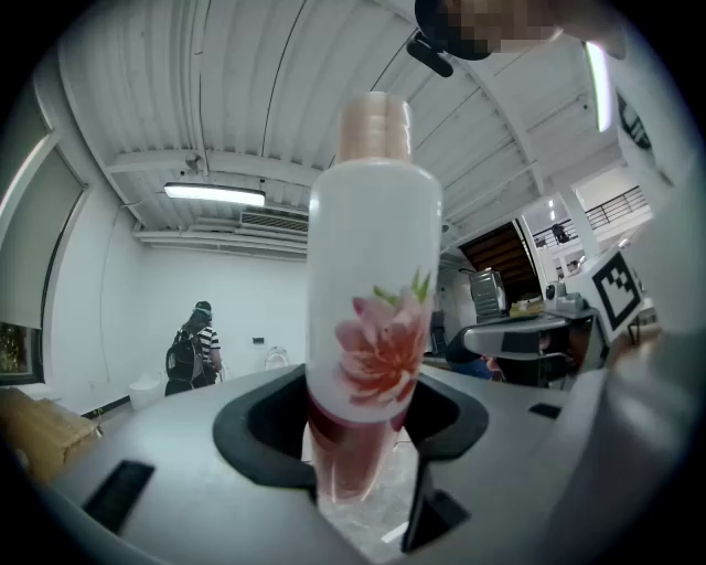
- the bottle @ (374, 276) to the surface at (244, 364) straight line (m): 3.10
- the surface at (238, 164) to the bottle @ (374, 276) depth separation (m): 1.27
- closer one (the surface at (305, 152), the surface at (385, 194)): surface at (385, 194)
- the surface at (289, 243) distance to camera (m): 2.65
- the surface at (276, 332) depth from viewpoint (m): 2.64
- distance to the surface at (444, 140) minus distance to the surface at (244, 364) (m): -0.89
